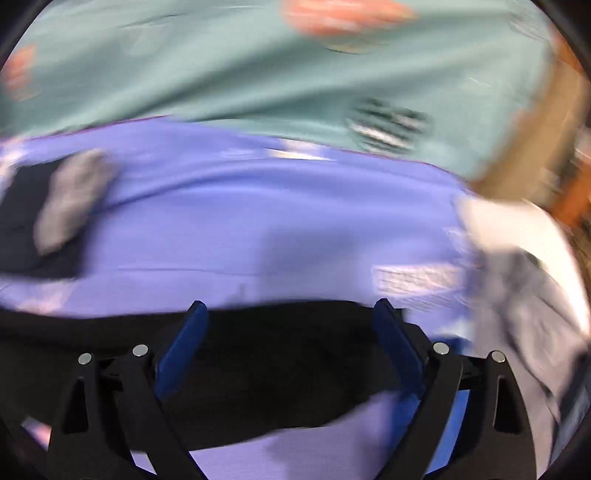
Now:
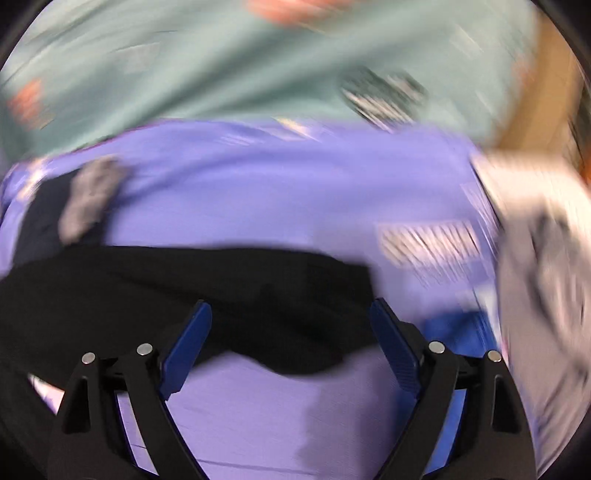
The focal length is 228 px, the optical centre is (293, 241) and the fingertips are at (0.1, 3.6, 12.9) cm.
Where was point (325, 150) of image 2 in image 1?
[326, 176]
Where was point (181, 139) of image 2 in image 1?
[178, 142]
